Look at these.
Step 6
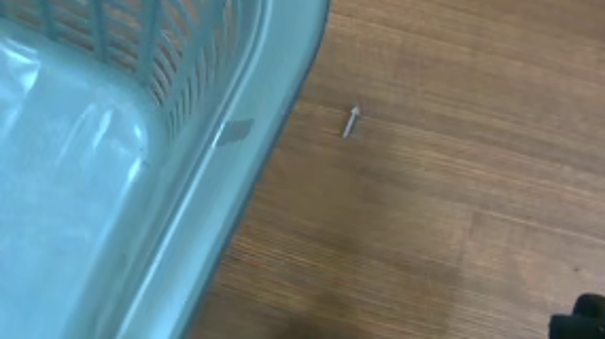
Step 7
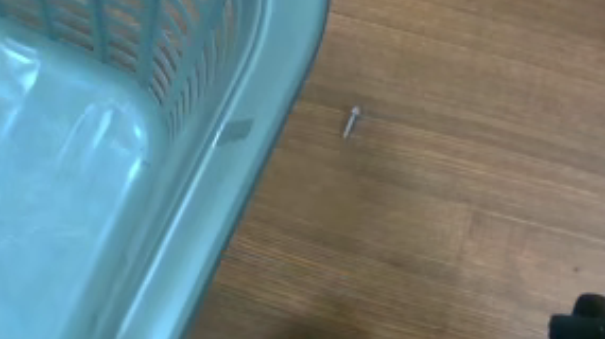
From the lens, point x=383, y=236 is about forty-seven centimetres away.
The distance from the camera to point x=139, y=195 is forty-two centimetres.
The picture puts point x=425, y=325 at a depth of forty-seven centimetres.
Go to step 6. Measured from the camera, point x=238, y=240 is forty-five centimetres away.
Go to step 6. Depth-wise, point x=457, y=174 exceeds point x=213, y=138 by thirty-one centimetres.
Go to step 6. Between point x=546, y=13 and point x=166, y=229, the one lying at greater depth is point x=546, y=13.
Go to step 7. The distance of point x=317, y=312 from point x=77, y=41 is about twenty-three centimetres.
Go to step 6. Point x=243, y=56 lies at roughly eighteen centimetres from the camera.
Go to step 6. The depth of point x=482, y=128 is forty-nine centimetres.
